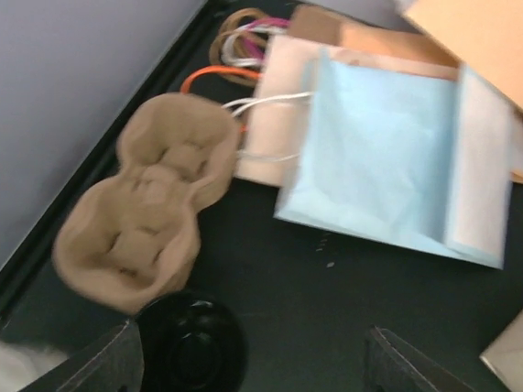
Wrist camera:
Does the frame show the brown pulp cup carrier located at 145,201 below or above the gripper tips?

In the frame, the brown pulp cup carrier located at 145,201 is above the gripper tips.

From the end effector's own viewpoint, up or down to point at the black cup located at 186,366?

Needs to go down.

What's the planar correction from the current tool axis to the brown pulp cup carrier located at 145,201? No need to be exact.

Move the gripper 10 cm to the left and 5 cm down.

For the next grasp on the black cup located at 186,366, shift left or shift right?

Left!

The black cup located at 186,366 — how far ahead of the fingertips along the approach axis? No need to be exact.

Approximately 17 cm.

